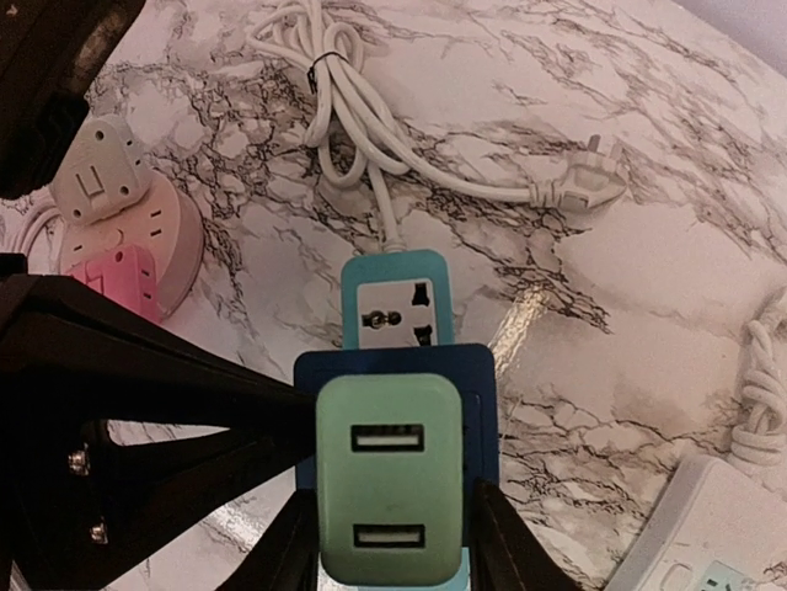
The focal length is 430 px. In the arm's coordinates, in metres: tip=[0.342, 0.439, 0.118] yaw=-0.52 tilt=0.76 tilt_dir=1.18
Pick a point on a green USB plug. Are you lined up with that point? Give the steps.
Green USB plug: at (389, 430)
Spot straight below the gripper: (388, 507)
Gap right in the image ~ 0.002 m
Gap up in the image ~ 0.019 m
Image right, in the arm's axes = (cos(yaw), sin(yaw)) = (cos(-0.52), sin(-0.52)) = (0.868, -0.497)
Image up, in the arm's axes = (-sin(yaw), cos(yaw)) = (0.497, 0.868)
Move = gap right * image right + gap up * image up = 0.002 * (0.868, -0.497) + 0.019 * (0.497, 0.868) = (0.011, 0.015) m
Target = tip + move = (0.342, 0.439) + (0.011, 0.015) = (0.353, 0.454) m
Distance to move = sqrt(0.011**2 + 0.015**2) = 0.019 m
Lined up (within 0.02 m)? 0.019 < 0.02, so yes
